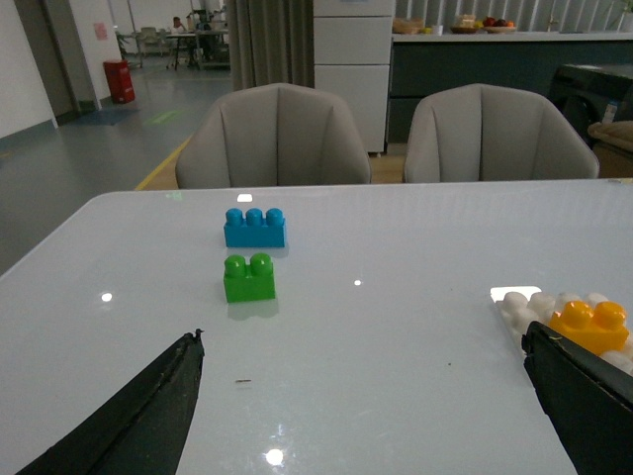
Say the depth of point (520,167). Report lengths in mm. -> Approximately 992mm.
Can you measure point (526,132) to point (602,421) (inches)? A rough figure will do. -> Approximately 42in.
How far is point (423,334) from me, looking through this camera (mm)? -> Approximately 464mm.
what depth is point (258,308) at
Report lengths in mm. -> Approximately 512mm.
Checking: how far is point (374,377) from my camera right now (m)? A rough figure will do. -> Approximately 0.41m.
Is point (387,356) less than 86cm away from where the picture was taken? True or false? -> True.
